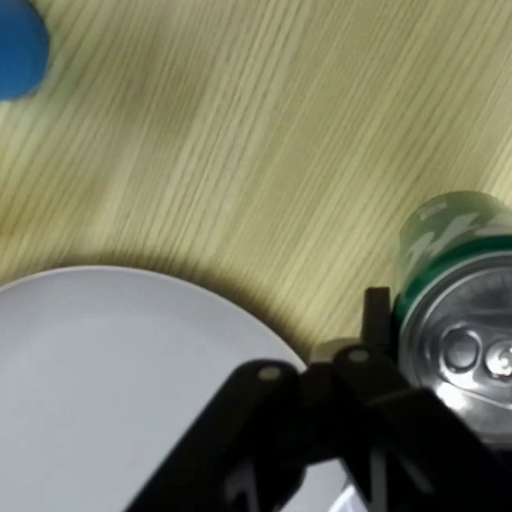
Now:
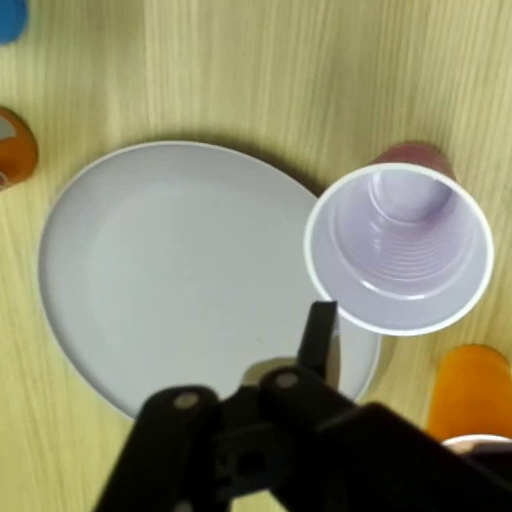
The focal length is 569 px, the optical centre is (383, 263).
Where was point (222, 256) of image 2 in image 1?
[177, 412]
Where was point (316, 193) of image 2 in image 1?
hidden
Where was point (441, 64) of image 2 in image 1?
hidden
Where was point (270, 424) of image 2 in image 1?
on the gripper
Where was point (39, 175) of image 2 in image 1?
out of view
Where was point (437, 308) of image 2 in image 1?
out of view
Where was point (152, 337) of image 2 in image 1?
[48, 477]
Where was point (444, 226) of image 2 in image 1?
hidden
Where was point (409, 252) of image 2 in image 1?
hidden
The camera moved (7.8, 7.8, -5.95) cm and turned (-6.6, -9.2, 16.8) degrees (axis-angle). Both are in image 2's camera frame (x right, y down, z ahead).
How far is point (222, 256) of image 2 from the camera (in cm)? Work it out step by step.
In image 1: (177, 412)
Lens distortion: small
With the camera's turn undone = (177, 412) rotated by (6.6, 9.2, -16.8) degrees = (317, 377)
Parallax in y = 377 − 256 = 121 px
Pixels from centre = 377 − 263 = 114 px
Depth = (focal length × move down − pixels from centre × move ahead) / parallax = (569 × 7.8 − 114 × (-5.95)) / 121 = (4438.2 − (-678.3)) / 121 = 5116.5 / 121 = 42.3 cm
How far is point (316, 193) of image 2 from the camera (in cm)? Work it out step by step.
In image 1: hidden, so can't triangulate
Depth ≈ 39.8 cm
